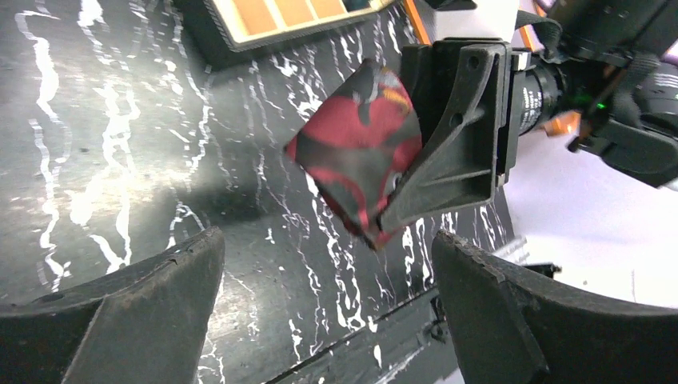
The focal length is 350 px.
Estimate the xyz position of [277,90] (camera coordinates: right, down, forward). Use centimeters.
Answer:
(-6.3, -11.8, 38.9)

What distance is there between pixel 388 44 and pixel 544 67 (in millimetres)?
356

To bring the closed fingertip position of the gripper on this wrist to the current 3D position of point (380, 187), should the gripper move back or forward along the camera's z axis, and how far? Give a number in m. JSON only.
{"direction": "forward", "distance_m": 0.047}

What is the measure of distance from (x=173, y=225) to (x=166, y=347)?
213mm

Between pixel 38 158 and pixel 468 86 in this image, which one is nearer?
pixel 468 86

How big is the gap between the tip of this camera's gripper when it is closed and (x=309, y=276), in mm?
238

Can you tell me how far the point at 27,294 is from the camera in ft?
0.734

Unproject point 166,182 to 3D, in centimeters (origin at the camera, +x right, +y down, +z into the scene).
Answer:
(-14.2, -1.1, 29.4)

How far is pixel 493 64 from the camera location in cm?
19.3

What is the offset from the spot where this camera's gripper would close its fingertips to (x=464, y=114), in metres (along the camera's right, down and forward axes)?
(0.078, -0.064, 0.050)

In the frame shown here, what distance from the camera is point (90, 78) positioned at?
269 millimetres

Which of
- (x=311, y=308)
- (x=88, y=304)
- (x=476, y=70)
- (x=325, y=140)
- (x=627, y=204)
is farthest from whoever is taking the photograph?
(x=627, y=204)

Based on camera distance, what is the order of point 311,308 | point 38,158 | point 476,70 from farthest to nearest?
point 311,308, point 38,158, point 476,70

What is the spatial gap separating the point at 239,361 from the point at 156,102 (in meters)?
0.241

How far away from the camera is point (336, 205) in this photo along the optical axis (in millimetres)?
192

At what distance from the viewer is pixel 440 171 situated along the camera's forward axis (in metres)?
0.218

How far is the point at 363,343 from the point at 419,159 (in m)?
0.283

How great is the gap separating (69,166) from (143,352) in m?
0.227

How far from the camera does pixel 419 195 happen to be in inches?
8.63

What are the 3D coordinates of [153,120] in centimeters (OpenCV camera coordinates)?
(-15.4, -6.4, 29.5)

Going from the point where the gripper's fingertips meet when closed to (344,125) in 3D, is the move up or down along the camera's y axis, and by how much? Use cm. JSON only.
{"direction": "up", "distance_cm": 5.3}

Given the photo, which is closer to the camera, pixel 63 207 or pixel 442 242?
pixel 442 242

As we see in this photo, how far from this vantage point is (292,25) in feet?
1.169

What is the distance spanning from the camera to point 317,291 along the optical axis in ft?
1.244

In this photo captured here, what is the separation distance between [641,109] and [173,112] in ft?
1.189

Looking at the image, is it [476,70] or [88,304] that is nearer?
[88,304]

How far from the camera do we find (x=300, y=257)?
1.220 ft
